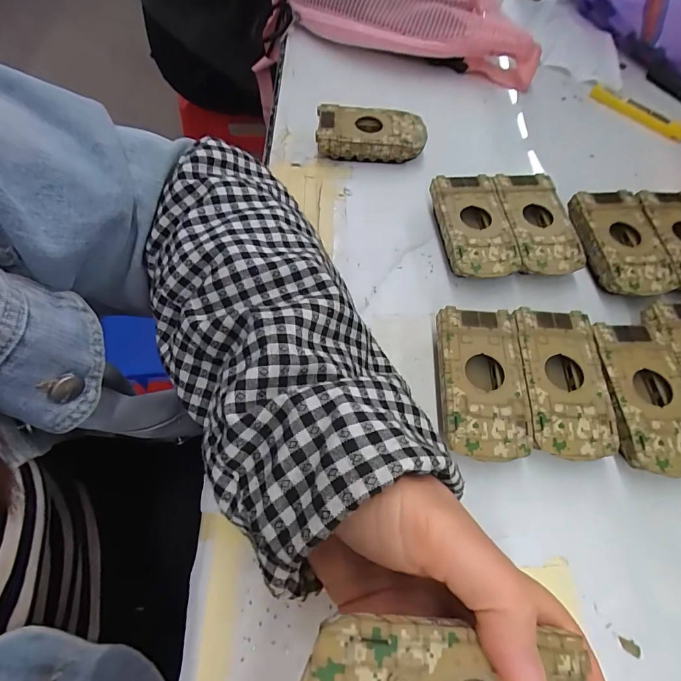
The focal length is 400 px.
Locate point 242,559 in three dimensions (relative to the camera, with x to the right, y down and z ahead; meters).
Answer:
(-0.052, 0.117, 0.213)

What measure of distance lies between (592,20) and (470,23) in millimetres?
227

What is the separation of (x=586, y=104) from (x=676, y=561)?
1.445ft

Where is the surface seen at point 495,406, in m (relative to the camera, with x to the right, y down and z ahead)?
(0.092, 0.039, 0.238)

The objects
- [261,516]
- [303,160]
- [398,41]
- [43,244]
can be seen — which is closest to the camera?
[261,516]

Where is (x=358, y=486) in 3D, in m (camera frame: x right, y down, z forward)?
(0.006, 0.049, 0.134)

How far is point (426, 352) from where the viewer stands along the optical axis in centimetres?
28.0

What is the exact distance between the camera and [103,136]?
0.711 ft

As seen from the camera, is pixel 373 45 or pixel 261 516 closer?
pixel 261 516

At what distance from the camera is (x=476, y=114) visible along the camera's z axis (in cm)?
46.3

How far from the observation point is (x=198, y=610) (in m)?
0.202

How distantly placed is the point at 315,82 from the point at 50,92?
320mm

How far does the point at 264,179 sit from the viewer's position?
0.275 m

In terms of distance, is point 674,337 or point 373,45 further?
point 373,45

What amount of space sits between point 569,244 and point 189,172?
10.72 inches

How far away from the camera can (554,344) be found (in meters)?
0.261

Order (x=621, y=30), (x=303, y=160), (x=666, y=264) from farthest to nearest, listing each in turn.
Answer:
1. (x=621, y=30)
2. (x=303, y=160)
3. (x=666, y=264)

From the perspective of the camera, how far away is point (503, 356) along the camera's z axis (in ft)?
0.835

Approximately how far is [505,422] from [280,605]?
15.8 centimetres

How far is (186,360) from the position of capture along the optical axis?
0.210 metres

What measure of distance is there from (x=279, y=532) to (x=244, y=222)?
16.2 cm

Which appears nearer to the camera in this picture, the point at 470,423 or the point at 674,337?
the point at 470,423

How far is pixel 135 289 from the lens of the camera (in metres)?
0.266
